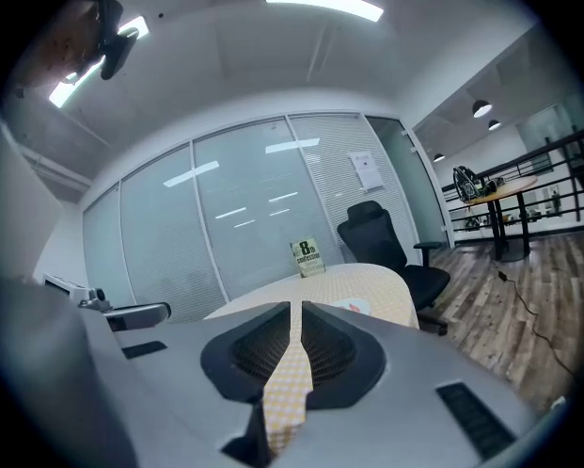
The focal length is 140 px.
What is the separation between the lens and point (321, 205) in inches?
51.33

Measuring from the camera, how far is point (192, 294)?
106.8cm

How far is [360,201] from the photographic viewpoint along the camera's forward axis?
136.6 cm

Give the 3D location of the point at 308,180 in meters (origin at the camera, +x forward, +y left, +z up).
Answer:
(1.315, -0.162, 0.516)

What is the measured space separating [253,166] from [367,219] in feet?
3.762

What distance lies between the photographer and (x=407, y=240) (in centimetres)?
140.1

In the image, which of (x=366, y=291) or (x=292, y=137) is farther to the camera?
(x=292, y=137)

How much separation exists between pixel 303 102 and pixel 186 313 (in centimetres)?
267.1

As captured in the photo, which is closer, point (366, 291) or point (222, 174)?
point (366, 291)

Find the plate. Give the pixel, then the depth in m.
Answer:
[357, 306], 0.372 m

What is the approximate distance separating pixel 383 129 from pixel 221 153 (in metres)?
2.476

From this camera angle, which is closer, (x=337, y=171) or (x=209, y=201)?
(x=209, y=201)

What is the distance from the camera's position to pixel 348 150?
4.647 feet

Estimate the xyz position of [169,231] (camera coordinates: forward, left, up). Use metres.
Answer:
(1.093, 1.134, 0.024)

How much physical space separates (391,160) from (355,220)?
1779 millimetres

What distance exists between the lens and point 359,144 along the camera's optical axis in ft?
4.751

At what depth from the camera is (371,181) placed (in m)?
1.403

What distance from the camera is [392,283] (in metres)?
0.411
